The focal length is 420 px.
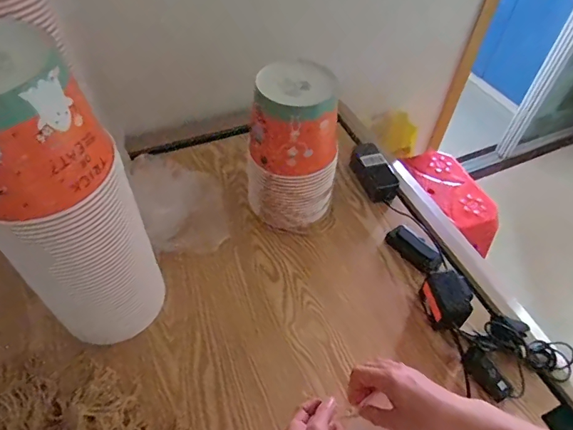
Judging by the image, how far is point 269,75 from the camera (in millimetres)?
626

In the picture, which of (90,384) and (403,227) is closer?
(90,384)

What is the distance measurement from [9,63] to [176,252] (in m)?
0.41

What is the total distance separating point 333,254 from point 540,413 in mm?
386

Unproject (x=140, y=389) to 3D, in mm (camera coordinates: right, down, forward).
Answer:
(-206, 248, 592)

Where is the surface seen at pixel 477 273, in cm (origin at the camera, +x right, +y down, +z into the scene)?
(34.0, 10.4, 74.2)

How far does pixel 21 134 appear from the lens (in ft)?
1.17

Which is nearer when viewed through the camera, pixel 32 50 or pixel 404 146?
pixel 32 50

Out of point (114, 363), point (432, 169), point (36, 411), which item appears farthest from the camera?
point (432, 169)

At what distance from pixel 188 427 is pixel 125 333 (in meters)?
0.17

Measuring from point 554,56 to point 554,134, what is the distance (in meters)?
0.38

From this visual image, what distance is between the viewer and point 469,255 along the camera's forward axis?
2.490 ft

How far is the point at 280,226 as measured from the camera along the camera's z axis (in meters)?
0.78

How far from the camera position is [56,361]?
61.0 cm

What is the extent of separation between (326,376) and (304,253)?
0.22 m

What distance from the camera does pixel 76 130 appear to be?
15.54 inches

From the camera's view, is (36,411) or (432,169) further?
(432,169)

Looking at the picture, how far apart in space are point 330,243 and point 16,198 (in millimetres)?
510

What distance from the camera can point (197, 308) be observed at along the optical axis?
2.234 feet

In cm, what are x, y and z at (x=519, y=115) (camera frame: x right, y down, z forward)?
(109.3, -46.6, 195.7)

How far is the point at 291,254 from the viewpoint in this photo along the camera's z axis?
0.75m

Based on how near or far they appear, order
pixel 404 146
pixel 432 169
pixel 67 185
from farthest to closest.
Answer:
pixel 404 146 > pixel 432 169 > pixel 67 185

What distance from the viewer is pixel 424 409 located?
429 millimetres
